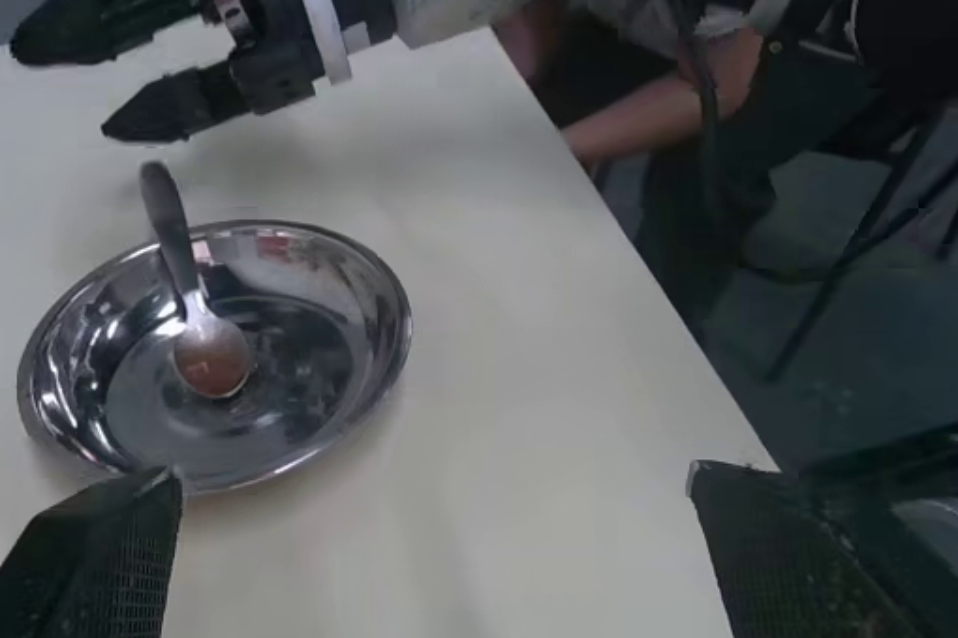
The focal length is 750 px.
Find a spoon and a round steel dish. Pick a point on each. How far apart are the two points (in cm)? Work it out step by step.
Spoon: at (213, 357), depth ~ 27.2 cm
Round steel dish: at (322, 306), depth ~ 28.9 cm
Offset across the image ~ 4.4 cm
Depth offset = 28.9 - 27.2 = 1.7 cm
Total distance = sqrt(offset across the image**2 + depth offset**2) = sqrt(4.4**2 + 1.7**2) = 4.7 cm
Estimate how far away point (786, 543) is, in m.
0.08
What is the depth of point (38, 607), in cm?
6.4
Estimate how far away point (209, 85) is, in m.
0.32
